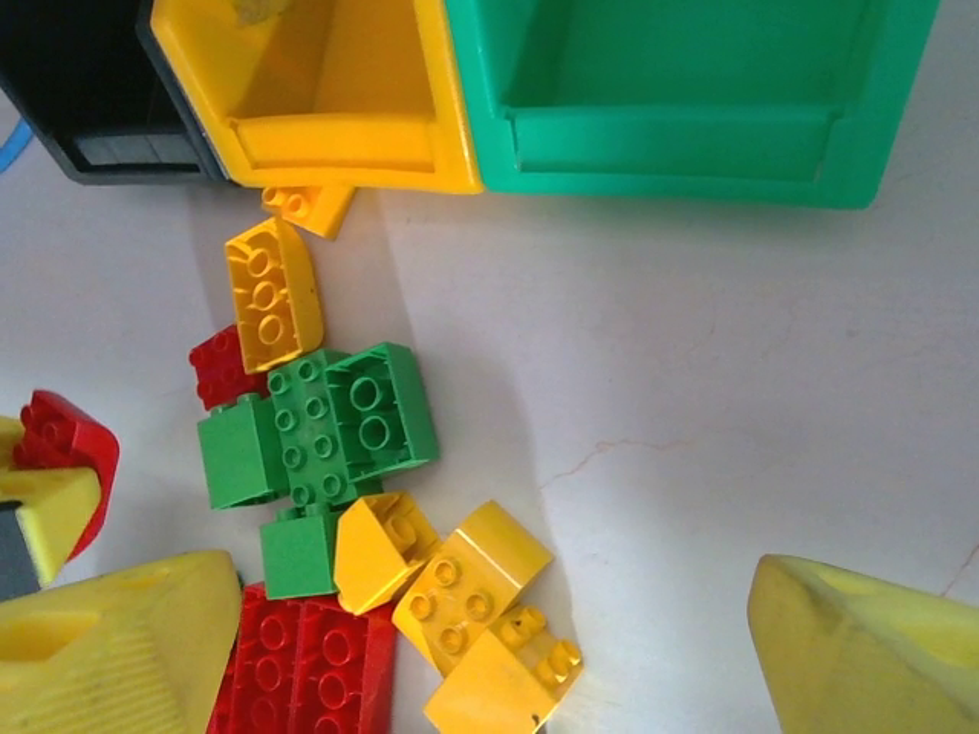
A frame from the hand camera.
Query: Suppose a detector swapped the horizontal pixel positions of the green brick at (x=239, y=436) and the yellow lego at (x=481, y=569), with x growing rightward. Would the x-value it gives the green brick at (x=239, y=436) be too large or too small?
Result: too large
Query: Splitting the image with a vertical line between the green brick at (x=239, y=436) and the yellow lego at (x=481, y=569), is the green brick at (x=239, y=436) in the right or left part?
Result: left
